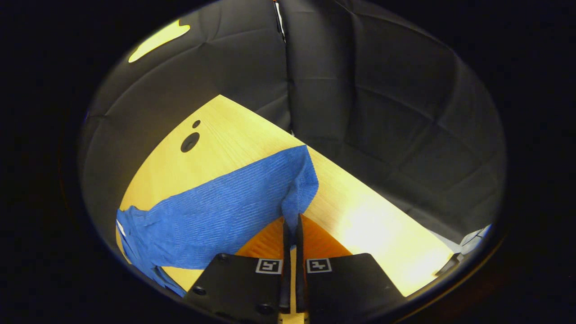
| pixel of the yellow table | column 360, row 211 |
